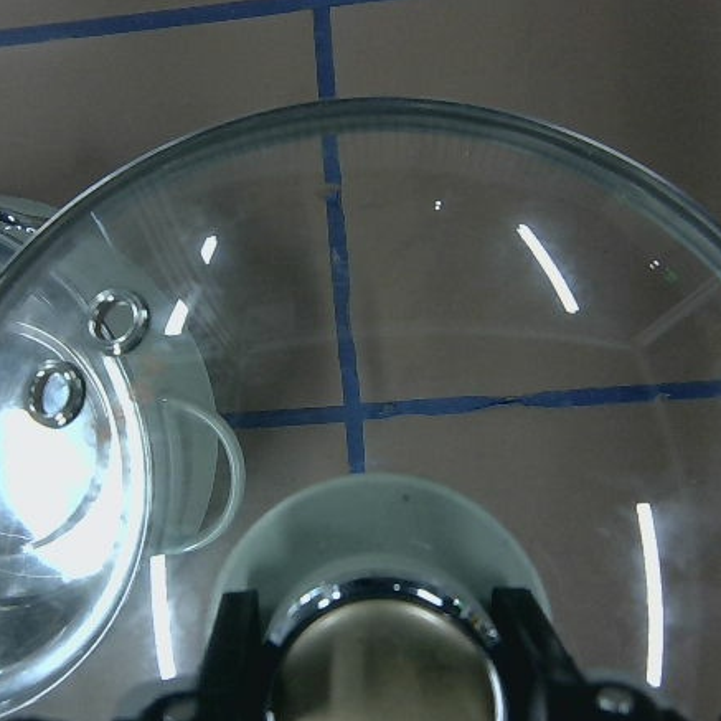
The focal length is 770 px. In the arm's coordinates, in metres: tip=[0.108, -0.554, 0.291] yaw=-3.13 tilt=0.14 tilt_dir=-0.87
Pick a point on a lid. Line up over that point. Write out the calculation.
Lid: at (454, 299)
Where the gripper would land: (373, 632)
Error right in the picture: about 0.041 m
Error up in the picture: about 0.088 m
Picture right, in the arm's axes = (cos(yaw), sin(yaw)) = (cos(-3.13), sin(-3.13)) = (-1.000, -0.012)
Picture up, in the arm's axes = (-sin(yaw), cos(yaw)) = (0.012, -1.000)
Move = error right * picture right + error up * picture up = 0.041 * (-1.000, -0.012) + 0.088 * (0.012, -1.000) = (-0.040, -0.088) m
New position = tip + move = (0.108, -0.554) + (-0.040, -0.088) = (0.068, -0.642) m
Distance to move = sqrt((-0.040)^2 + (-0.088)^2) = 0.097 m
Lined up before moving (within 0.02 m)? 0.097 >= 0.02, so no
